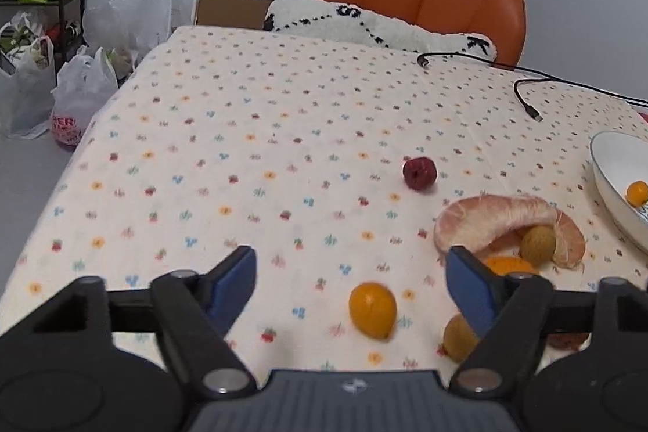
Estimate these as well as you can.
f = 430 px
(1) Does the orange at 372,305 fail to be farther from the lens than the small red fruit at 420,173?
Options: no | yes
Solution: yes
(2) Should the camera swing left or right to carry the white plate at 623,160 away from the centre of the view?
Options: right | left
Solution: left
